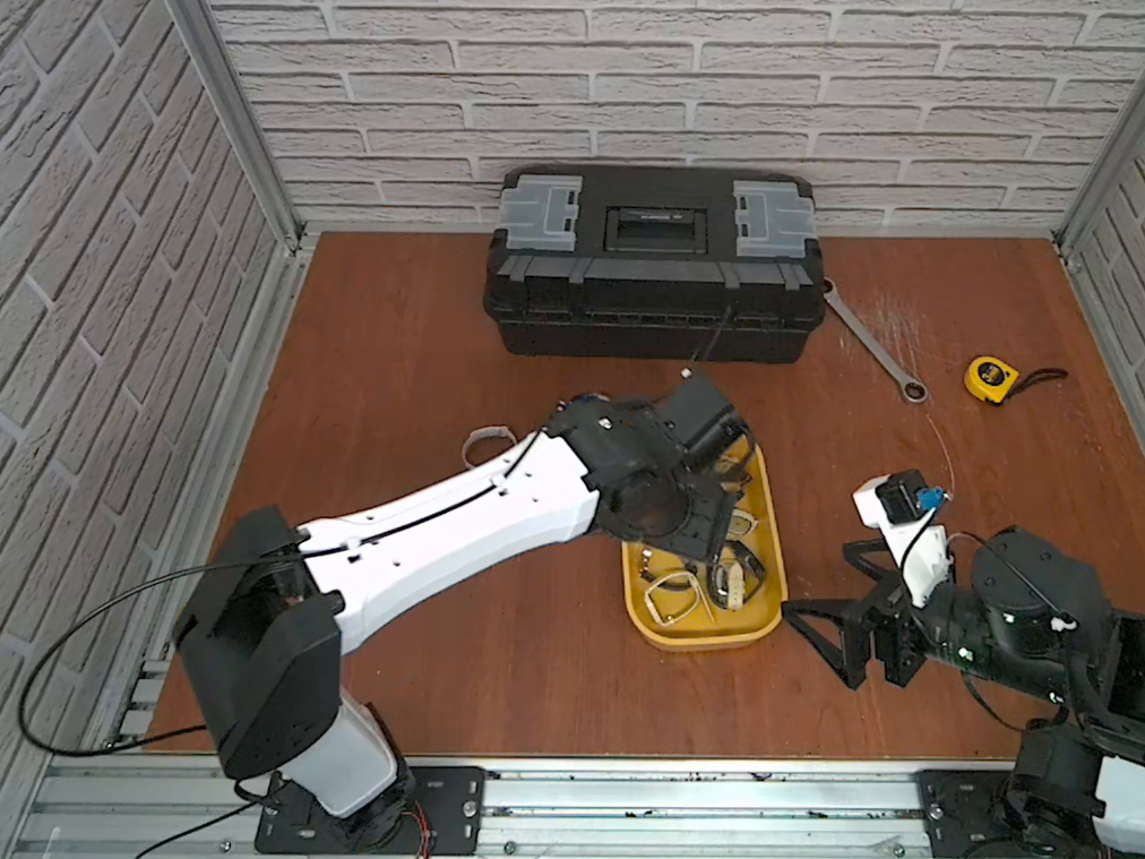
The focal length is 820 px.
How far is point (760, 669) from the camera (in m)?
0.842
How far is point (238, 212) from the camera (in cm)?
112.8
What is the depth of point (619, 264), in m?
0.959
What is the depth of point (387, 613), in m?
0.466
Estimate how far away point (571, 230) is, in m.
0.987
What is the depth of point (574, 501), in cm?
52.7
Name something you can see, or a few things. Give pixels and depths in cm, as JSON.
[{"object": "silver combination wrench", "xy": [913, 391], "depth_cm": 105.4}]
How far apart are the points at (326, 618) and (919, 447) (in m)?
0.773
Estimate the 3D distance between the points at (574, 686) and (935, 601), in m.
0.401
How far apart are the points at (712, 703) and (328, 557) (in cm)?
51.6
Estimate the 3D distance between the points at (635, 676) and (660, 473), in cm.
36.3
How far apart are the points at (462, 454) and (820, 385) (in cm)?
46.2
